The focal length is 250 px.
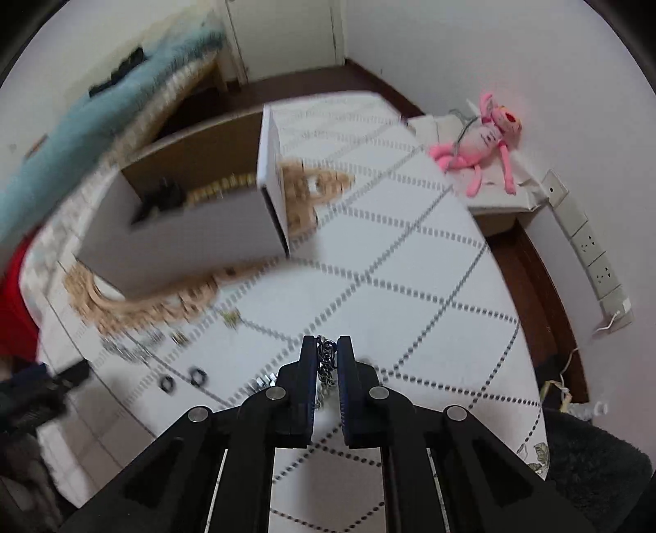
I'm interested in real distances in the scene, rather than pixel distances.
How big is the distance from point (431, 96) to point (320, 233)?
1.091 metres

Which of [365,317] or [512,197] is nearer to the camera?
[365,317]

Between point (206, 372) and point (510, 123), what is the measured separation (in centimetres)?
78.0

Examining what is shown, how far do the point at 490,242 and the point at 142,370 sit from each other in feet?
2.859

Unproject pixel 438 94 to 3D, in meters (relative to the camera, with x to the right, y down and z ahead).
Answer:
(0.469, -0.772, 0.772)

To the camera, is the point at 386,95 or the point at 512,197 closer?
the point at 512,197

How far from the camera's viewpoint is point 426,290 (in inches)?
6.53

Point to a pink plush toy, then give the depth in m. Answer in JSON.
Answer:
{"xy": [488, 140], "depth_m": 0.511}

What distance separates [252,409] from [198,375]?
0.370 feet

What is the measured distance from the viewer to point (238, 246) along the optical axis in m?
0.168

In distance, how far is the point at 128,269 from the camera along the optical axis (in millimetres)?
161

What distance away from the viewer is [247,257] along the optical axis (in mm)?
182

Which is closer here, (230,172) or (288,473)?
(288,473)

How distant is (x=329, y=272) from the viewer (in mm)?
179

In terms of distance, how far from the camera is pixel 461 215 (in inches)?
7.61

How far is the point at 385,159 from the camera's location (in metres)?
0.236

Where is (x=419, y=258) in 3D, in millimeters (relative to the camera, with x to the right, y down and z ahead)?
(69, -15, 178)

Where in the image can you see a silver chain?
(326, 361)

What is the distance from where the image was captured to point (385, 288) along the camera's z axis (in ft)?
0.557
